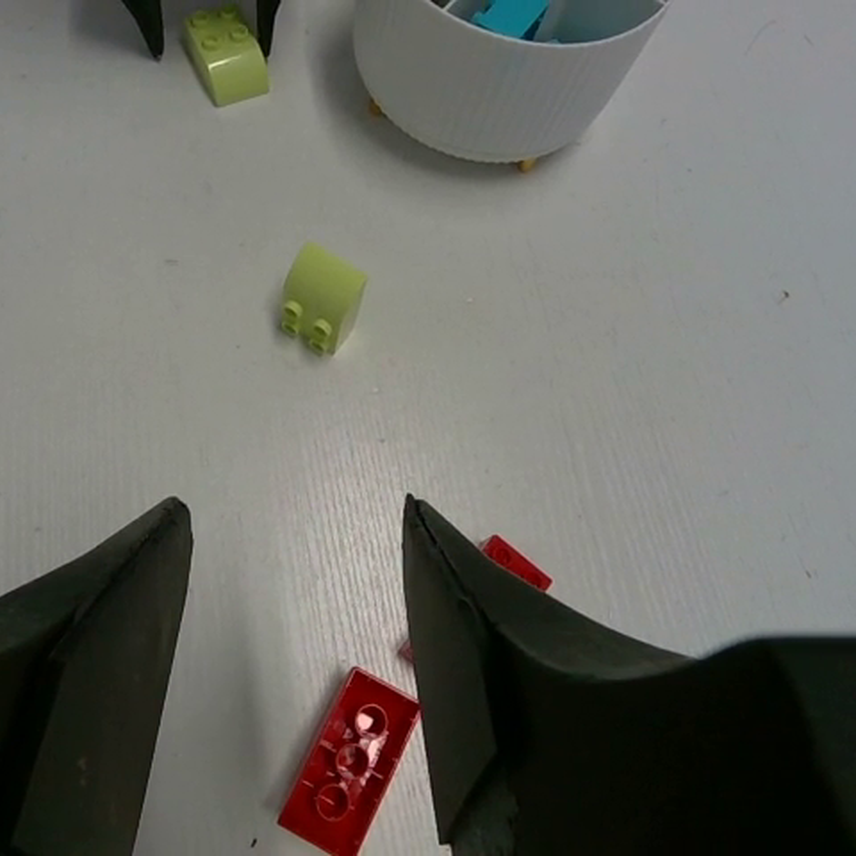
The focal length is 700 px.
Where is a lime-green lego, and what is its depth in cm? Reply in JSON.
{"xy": [223, 49], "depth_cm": 37.3}
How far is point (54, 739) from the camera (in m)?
0.075
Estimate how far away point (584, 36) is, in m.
0.337
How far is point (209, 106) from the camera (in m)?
0.384
